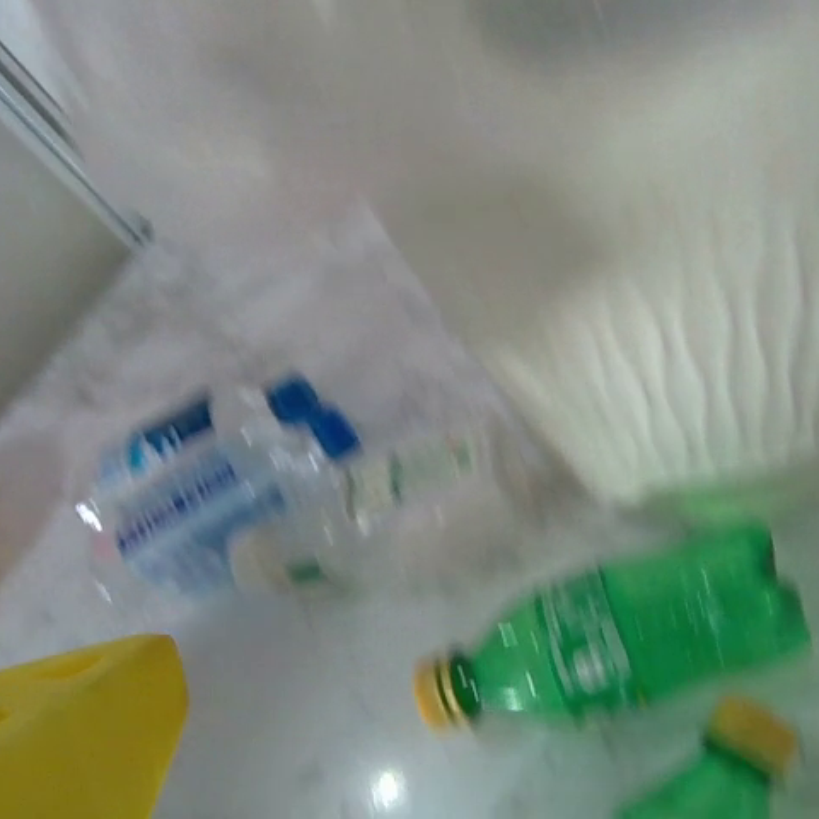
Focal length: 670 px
Query: how long the green bottle at (637, 630) is?
(A) 11 centimeters (B) 7 centimeters (C) 5 centimeters (D) 15 centimeters
Result: D
